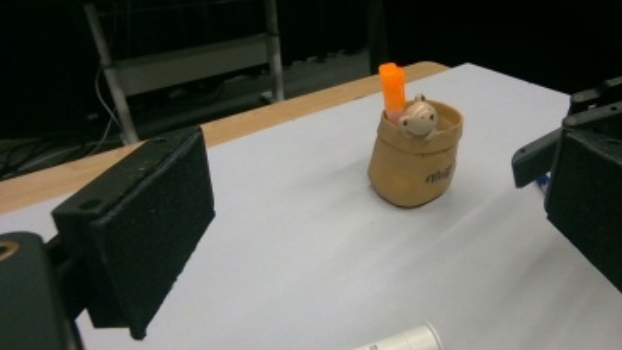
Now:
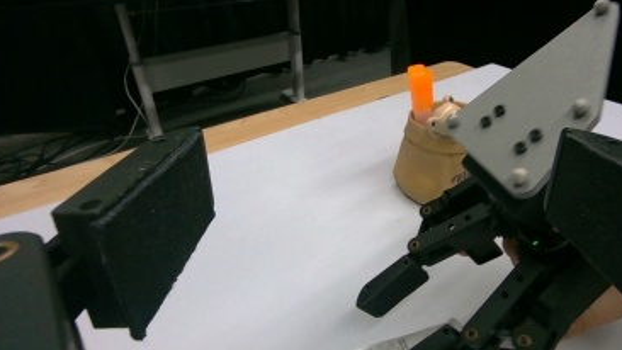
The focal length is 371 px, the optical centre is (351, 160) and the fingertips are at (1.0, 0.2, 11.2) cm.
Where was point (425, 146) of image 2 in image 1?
[398, 146]
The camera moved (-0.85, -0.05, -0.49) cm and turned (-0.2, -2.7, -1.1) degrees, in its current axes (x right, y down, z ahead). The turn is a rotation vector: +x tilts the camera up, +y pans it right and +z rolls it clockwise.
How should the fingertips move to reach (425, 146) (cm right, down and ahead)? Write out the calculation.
In image 1: (398, 146)
Lens distortion: small
With the camera's turn undone = (398, 146) rotated by (0.2, 2.7, 1.1) degrees = (416, 146)
Disparity in x = 416 - 425 = -9 px, too small to triangulate
Depth by eye ≈ 32.6 cm
Right of the camera = (x - centre x) * depth / focal length = (425 - 351) * 32.6 / 371 = 6.5 cm
Down from the camera = (y - centre y) * depth / focal length = (146 - 160) * 32.6 / 371 = -1.2 cm
From the fingertips = (right, down, depth) - fingertips = (6.5, -1.2, 32.6) - (1.0, 0.2, 11.2) = (5.5, -1.4, 21.4) cm
Between the fingers? no
